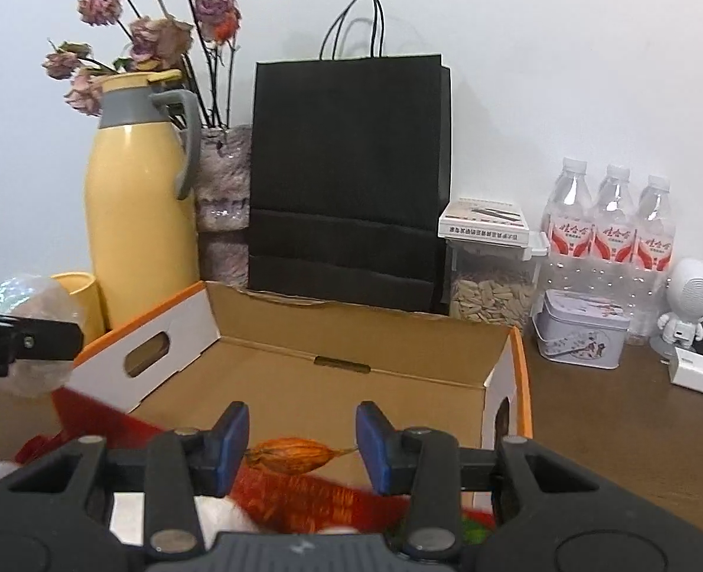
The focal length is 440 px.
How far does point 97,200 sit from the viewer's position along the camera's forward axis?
0.445m

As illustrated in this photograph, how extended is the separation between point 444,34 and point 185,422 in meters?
0.566

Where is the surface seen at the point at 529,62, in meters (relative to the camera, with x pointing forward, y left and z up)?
(0.503, -0.244, 0.298)

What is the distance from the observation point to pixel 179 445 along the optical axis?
0.278ft

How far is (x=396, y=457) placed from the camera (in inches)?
3.72

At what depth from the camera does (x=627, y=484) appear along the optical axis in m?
0.281

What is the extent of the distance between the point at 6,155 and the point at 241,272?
2.931ft

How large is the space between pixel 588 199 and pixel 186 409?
52.7 cm

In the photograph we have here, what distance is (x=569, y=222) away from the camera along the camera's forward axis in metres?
0.505

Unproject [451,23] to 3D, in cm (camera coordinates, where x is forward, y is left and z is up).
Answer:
(51.9, -14.5, 35.8)

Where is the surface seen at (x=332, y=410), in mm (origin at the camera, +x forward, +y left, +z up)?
(378, 15, -109)

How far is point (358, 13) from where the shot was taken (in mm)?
553

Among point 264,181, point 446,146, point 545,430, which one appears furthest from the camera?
point 264,181

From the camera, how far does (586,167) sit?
49.3 centimetres

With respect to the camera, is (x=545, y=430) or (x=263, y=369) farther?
(x=263, y=369)

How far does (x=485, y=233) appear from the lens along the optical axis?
443mm

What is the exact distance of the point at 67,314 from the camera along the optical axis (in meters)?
0.174

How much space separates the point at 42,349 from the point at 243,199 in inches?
18.80

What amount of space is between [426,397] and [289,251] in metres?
0.281

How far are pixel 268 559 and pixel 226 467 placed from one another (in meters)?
0.046

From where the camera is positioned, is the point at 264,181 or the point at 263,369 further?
the point at 264,181

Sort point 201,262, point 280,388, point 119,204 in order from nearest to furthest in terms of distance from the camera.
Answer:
point 280,388, point 119,204, point 201,262

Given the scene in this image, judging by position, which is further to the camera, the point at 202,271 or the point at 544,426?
the point at 202,271
